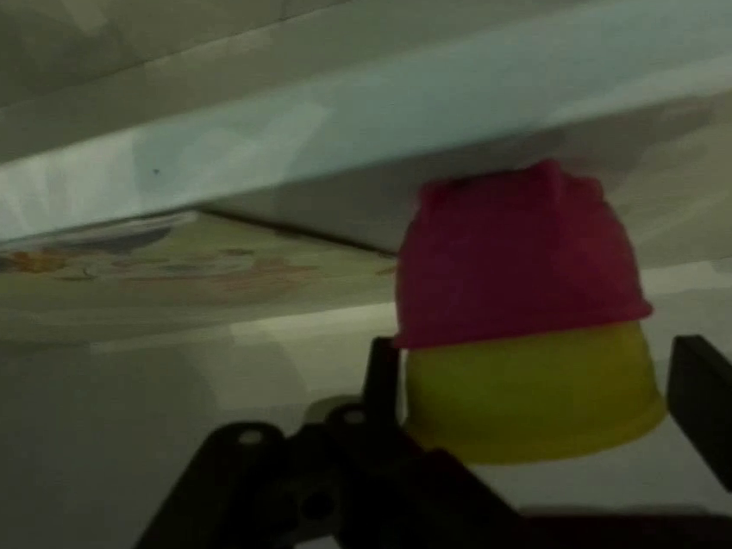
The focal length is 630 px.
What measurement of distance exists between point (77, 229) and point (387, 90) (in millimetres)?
81

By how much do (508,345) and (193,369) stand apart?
1.766 ft

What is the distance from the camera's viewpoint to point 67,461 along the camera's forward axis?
2.264ft

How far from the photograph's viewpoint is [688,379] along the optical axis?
14.5cm

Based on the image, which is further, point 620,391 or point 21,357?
point 21,357

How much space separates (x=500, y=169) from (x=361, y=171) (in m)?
0.030

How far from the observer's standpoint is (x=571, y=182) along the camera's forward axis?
13.8 centimetres

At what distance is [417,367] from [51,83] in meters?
0.650

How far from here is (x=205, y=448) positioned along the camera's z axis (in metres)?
0.113

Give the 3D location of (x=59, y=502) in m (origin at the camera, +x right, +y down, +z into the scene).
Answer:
(-0.317, 0.239, 0.694)

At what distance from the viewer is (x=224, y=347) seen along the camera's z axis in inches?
24.11

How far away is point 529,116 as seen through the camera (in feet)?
0.373

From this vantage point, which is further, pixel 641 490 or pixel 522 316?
pixel 641 490

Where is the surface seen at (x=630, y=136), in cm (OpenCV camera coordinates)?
(5.3, -2.8, 12.3)

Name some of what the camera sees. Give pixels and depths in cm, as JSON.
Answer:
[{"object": "yellow bowl", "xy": [533, 393], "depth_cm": 12.8}, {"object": "pink bowl", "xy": [522, 258], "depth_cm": 12.9}]

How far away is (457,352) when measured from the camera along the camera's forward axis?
0.441 feet

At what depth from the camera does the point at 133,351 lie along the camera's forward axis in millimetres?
657

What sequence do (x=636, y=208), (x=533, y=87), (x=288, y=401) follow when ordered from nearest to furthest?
(x=533, y=87) → (x=636, y=208) → (x=288, y=401)
